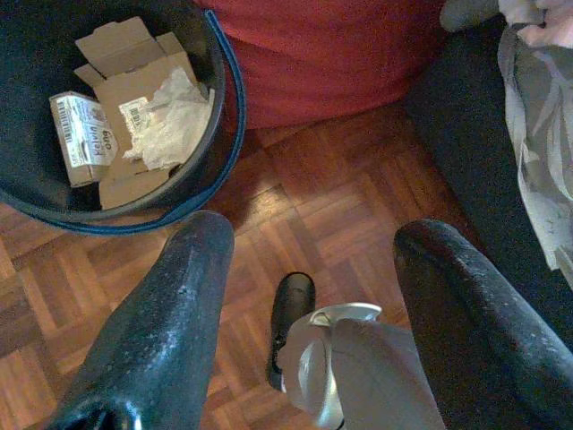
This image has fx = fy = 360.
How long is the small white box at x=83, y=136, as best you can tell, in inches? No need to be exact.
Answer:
~5in
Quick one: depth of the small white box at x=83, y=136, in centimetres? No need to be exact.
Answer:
~50cm
